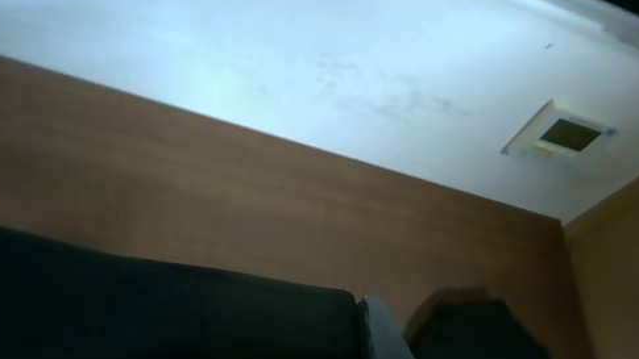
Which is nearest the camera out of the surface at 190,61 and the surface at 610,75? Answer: the surface at 610,75
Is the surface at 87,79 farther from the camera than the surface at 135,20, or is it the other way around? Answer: the surface at 87,79
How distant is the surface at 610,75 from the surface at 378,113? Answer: 338 millimetres
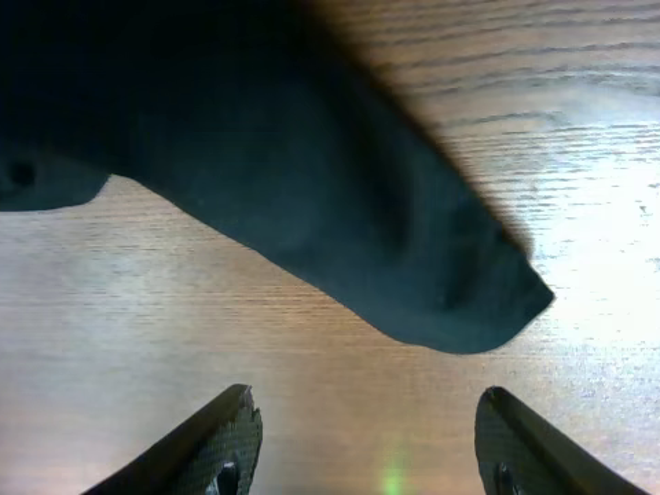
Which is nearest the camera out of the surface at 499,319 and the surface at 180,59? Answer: the surface at 180,59
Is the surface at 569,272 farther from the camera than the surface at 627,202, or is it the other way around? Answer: the surface at 569,272
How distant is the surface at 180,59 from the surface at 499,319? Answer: 141 millimetres
